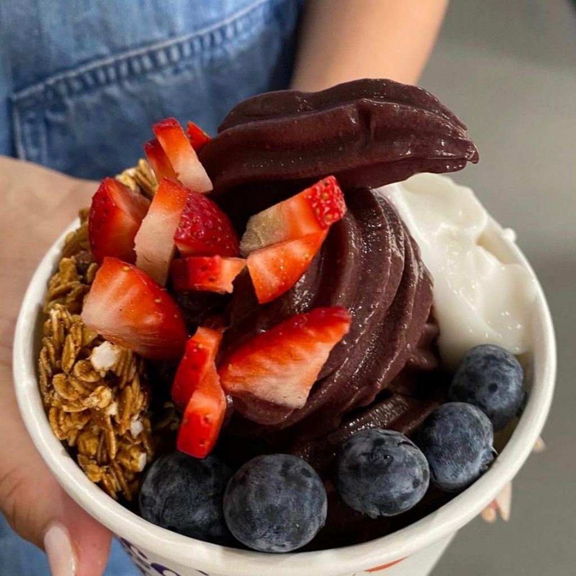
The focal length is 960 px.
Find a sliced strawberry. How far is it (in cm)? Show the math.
Pixel: (285, 358)
Opposite edges: (229, 392), (350, 316)
Size in the image = √((350 − 229)² + (392 − 316)²) = 143 px
Real size ≈ 2.5 cm
Distance from the camera = focal length × real size / size in the image = 960 × 2.5 / 143 = 16.8 cm
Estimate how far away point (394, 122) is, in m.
0.174
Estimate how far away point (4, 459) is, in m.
0.207
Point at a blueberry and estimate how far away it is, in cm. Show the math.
Pixel: (274, 503)
Opposite edges: (224, 513), (325, 492)
Size in the image = √((325 − 224)² + (513 − 492)²) = 103 px
Real size ≈ 1.8 cm
Distance from the camera = focal length × real size / size in the image = 960 × 1.8 / 103 = 16.8 cm
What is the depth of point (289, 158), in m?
0.179
